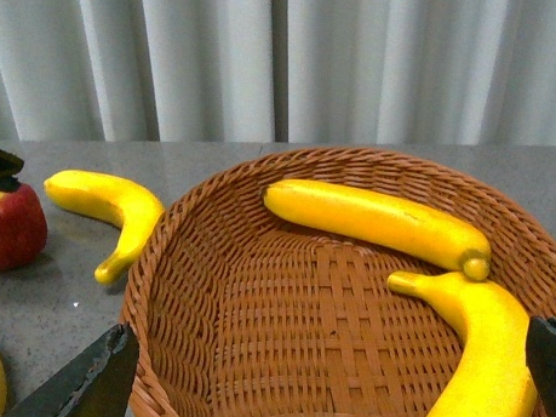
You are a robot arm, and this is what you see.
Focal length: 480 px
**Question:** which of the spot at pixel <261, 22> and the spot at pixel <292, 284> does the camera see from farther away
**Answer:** The spot at pixel <261, 22>.

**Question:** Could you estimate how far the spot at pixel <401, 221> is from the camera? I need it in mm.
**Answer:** 364 mm.

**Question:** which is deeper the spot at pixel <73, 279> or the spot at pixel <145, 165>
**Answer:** The spot at pixel <145, 165>.

